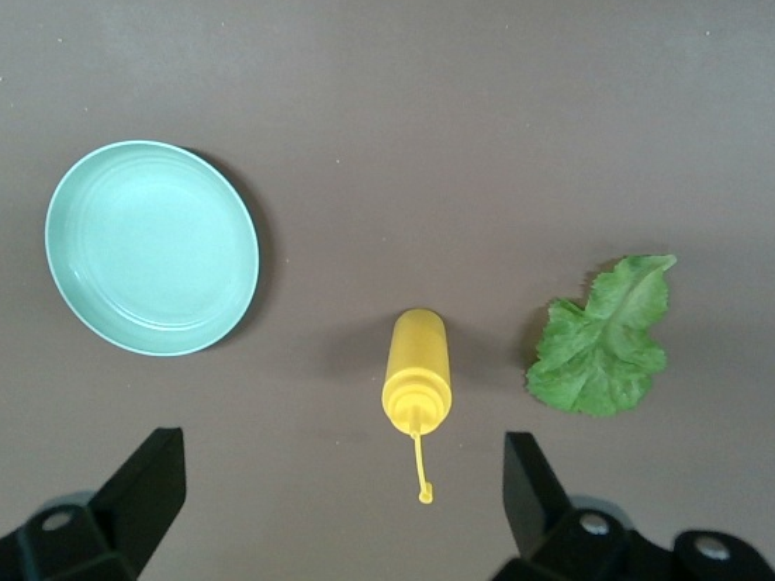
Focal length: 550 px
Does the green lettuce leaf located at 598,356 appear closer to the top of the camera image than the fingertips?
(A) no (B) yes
(B) yes
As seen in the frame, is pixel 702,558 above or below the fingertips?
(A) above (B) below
(B) below
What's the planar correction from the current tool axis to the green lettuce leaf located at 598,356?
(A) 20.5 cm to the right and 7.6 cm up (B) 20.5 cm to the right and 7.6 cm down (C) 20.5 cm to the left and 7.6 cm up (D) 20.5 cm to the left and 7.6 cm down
(B) 20.5 cm to the right and 7.6 cm down
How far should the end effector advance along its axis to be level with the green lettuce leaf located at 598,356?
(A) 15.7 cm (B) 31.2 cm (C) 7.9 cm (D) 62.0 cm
(B) 31.2 cm
